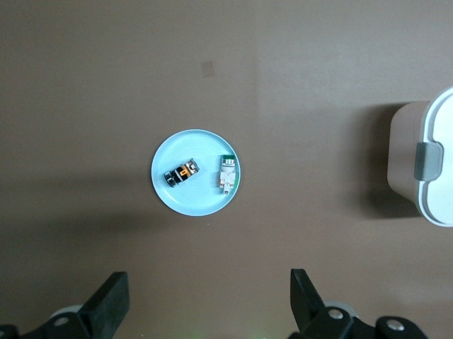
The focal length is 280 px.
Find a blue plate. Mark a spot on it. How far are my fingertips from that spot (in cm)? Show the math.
Where the fingertips would meet: at (211, 276), depth ≈ 16.4 cm
Blue plate: at (197, 197), depth ≈ 59.9 cm
Ahead = object depth - fingertip depth = 59.9 - 16.4 = 43.5 cm
Right of the fingertips ≈ -5.9 cm
Down from the fingertips ≈ -0.8 cm
Total distance = √(ahead² + right² + down²) = √(43.5² + (-5.9)² + (-0.8)²) = 43.9 cm
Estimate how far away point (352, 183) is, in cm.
60.6
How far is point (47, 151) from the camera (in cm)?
57.1
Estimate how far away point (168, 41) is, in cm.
53.8
